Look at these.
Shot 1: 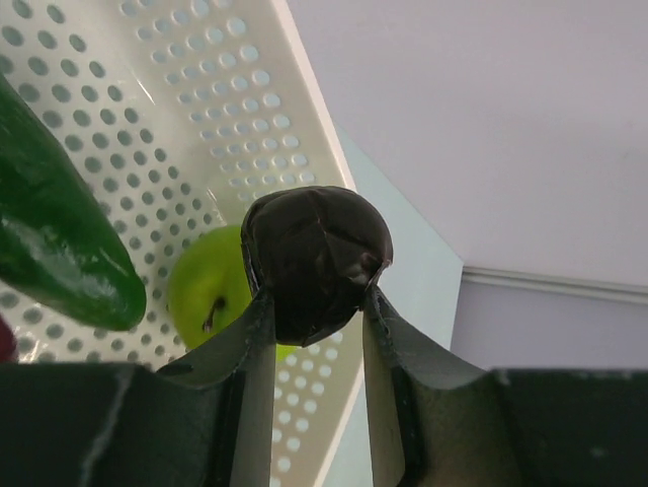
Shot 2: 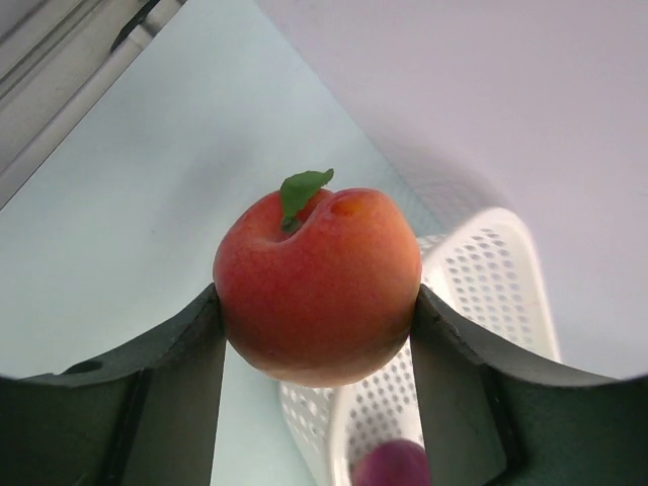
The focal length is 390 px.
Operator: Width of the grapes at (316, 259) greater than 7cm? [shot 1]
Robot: No
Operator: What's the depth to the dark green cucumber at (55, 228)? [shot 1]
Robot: 13.5cm or so.
